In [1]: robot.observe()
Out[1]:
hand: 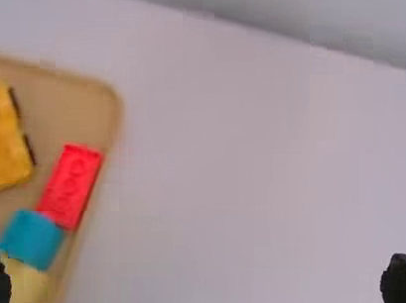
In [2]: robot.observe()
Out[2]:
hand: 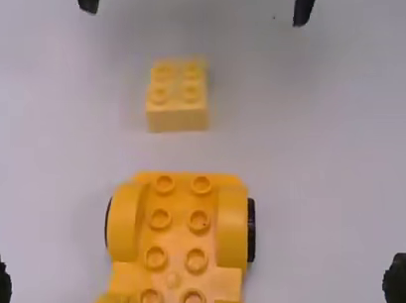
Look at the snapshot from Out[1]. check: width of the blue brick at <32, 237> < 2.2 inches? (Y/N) Y.
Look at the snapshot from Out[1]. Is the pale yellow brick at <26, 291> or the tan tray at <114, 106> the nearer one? pale yellow brick
